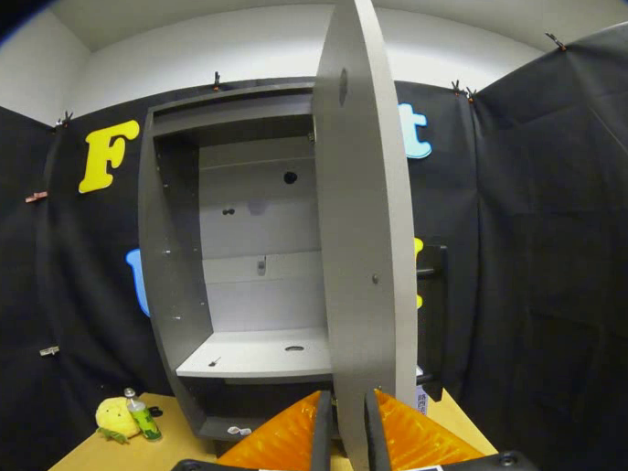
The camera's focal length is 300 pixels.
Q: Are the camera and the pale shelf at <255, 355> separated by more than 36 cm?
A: yes
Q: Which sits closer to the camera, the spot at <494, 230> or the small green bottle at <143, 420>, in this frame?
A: the small green bottle at <143, 420>
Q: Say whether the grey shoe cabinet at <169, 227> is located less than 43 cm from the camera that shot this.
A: no
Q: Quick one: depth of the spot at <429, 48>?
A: about 106.9 cm
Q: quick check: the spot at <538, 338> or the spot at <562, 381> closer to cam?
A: the spot at <562, 381>
